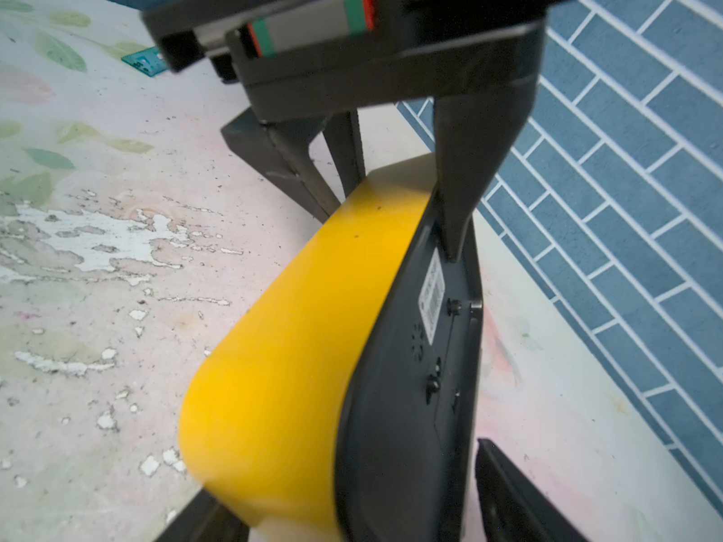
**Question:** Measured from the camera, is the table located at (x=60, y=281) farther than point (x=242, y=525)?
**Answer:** Yes.

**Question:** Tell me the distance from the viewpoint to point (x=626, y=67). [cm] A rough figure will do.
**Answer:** 39 centimeters.

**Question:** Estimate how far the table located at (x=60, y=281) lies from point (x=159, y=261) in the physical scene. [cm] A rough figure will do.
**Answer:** 5 centimeters.

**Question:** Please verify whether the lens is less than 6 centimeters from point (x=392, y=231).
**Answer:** No.

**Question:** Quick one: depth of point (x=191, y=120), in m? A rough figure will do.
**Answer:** 0.31 meters.

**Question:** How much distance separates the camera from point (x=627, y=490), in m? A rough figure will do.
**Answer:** 0.31 meters.

